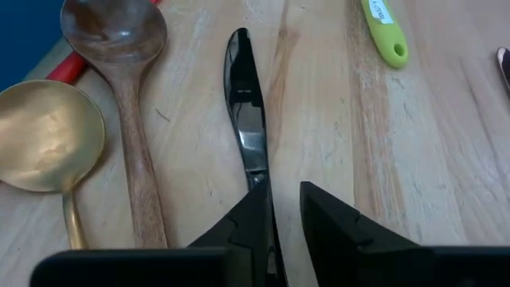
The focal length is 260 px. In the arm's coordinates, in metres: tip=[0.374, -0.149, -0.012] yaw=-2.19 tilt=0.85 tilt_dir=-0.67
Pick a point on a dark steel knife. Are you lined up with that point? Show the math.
Dark steel knife: at (245, 104)
Where the gripper would land if lowered straight down: (279, 194)
Error right in the picture ≈ -0.015 m
Error up in the picture ≈ 0.043 m
Picture right, in the arm's axes = (cos(yaw), sin(yaw)) = (cos(-2.19), sin(-2.19)) = (-0.580, -0.814)
Picture up, in the arm's axes = (-sin(yaw), cos(yaw)) = (0.814, -0.580)
Move = error right × picture right + error up × picture up = -0.015 × (-0.580, -0.814) + 0.043 × (0.814, -0.580) = (0.044, -0.013) m
Target = tip + move = (0.374, -0.149) + (0.044, -0.013) = (0.418, -0.162) m
Length of the move = √(0.044² + (-0.013)²) = 0.046 m
Lined up (within 0.02 m)? 0.046 ≥ 0.02, so no
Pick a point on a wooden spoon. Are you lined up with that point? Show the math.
Wooden spoon: at (119, 48)
Where the gripper would land if lowered straight down: (279, 194)
Error right in the picture ≈ -0.079 m
Error up in the picture ≈ 0.069 m
Picture right, in the arm's axes = (cos(yaw), sin(yaw)) = (cos(-2.19), sin(-2.19)) = (-0.580, -0.814)
Picture up, in the arm's axes = (-sin(yaw), cos(yaw)) = (0.814, -0.580)
Move = error right × picture right + error up × picture up = -0.079 × (-0.580, -0.814) + 0.069 × (0.814, -0.580) = (0.102, 0.024) m
Target = tip + move = (0.374, -0.149) + (0.102, 0.024) = (0.476, -0.125) m
Length of the move = √(0.102² + 0.024²) = 0.105 m
Lined up (within 0.02 m)? 0.105 ≥ 0.02, so no
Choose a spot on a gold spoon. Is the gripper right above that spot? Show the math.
Gold spoon: at (48, 136)
Where the gripper would land if lowered straight down: (279, 194)
Error right in the picture ≈ -0.095 m
Error up in the picture ≈ 0.017 m
Picture right, in the arm's axes = (cos(yaw), sin(yaw)) = (cos(-2.19), sin(-2.19)) = (-0.580, -0.814)
Picture up, in the arm's axes = (-sin(yaw), cos(yaw)) = (0.814, -0.580)
Move = error right × picture right + error up × picture up = -0.095 × (-0.580, -0.814) + 0.017 × (0.814, -0.580) = (0.069, 0.067) m
Target = tip + move = (0.374, -0.149) + (0.069, 0.067) = (0.443, -0.082) m
Length of the move = √(0.069² + 0.067²) = 0.096 m
Lined up (within 0.02 m)? 0.096 ≥ 0.02, so no
